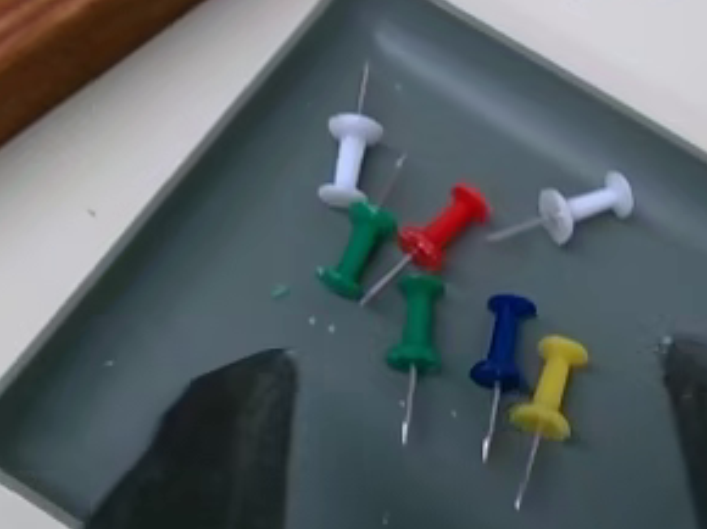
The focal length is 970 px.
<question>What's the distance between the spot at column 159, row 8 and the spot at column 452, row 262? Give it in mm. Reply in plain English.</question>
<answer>About 64 mm.</answer>
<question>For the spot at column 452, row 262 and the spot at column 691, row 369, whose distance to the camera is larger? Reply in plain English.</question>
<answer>The spot at column 452, row 262 is the farther one.</answer>
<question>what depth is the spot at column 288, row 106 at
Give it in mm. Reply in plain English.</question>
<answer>Roughly 161 mm.</answer>
